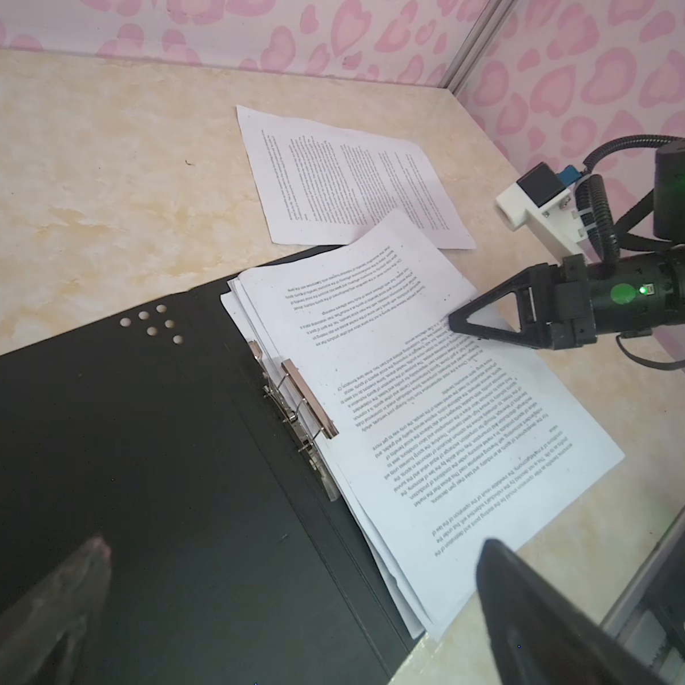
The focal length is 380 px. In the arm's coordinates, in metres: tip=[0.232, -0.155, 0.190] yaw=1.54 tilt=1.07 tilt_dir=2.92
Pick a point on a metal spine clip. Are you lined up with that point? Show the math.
Metal spine clip: at (309, 405)
Where the gripper would land if lowered vertically: (192, 589)
Gap right in the image ~ 0.072 m
Gap up in the image ~ 0.115 m
Image right, in the arm's axes = (cos(yaw), sin(yaw)) = (cos(1.54), sin(1.54)) = (0.031, 1.000)
Image up, in the arm's axes = (-sin(yaw), cos(yaw)) = (-1.000, 0.031)
Move = gap right * image right + gap up * image up = 0.072 * (0.031, 1.000) + 0.115 * (-1.000, 0.031) = (-0.113, 0.076) m
Target = tip + move = (0.232, -0.155) + (-0.113, 0.076) = (0.119, -0.079) m
Distance to move = sqrt((-0.113)**2 + 0.076**2) = 0.136 m
Lined up (within 0.02 m)? 0.136 >= 0.02, so no
